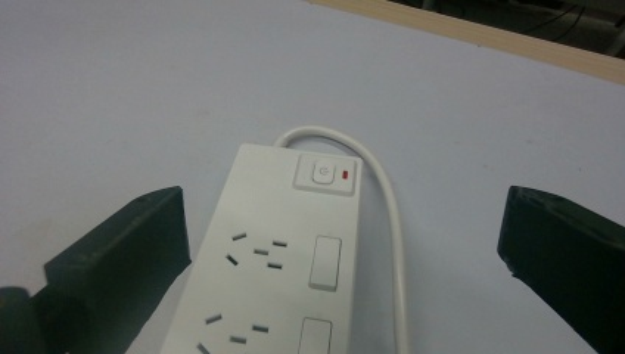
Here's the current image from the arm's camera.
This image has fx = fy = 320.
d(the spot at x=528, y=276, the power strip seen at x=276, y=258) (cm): 12
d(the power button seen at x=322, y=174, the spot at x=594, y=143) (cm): 23
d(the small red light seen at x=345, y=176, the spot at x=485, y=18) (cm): 200
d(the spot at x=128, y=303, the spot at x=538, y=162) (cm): 28
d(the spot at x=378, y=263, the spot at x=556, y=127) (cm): 20
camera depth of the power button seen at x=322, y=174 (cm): 20
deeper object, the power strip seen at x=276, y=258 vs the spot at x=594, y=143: spot at x=594, y=143
